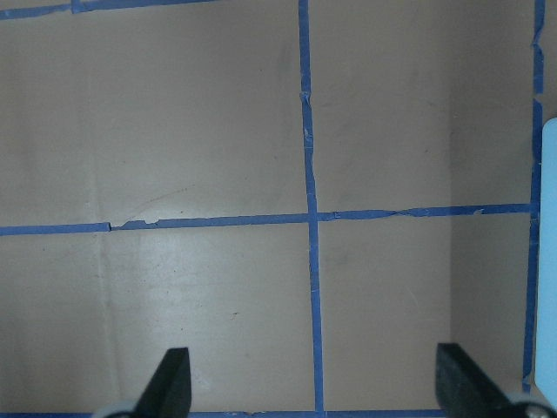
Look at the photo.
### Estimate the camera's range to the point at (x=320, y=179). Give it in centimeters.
44 cm

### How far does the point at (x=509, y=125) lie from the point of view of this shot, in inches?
16 in

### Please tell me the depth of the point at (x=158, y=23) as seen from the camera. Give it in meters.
0.43 m

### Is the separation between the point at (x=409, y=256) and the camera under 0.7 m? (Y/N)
Y

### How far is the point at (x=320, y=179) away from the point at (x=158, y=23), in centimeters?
24 cm

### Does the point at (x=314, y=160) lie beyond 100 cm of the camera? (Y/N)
N

